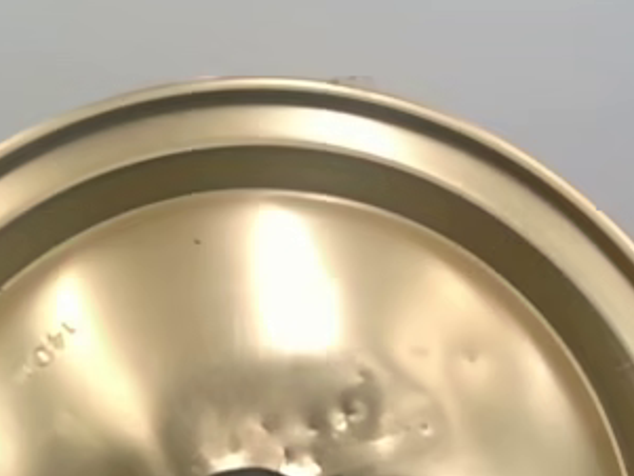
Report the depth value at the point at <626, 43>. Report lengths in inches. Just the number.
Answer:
15.3
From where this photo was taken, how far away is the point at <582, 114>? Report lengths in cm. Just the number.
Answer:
38.8
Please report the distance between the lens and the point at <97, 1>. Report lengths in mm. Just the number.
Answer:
375
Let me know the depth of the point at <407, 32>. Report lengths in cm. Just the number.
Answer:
38.3
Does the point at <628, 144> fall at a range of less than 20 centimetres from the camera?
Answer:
No.
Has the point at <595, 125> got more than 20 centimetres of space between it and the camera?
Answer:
Yes.
